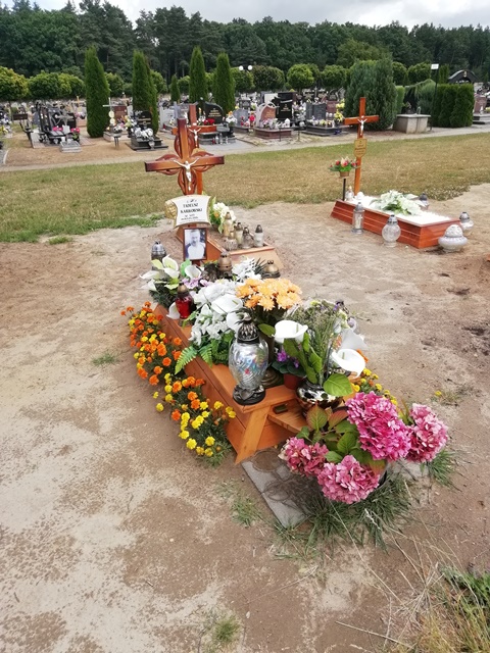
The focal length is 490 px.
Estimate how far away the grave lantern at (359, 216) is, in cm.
542.3
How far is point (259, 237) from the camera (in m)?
4.403
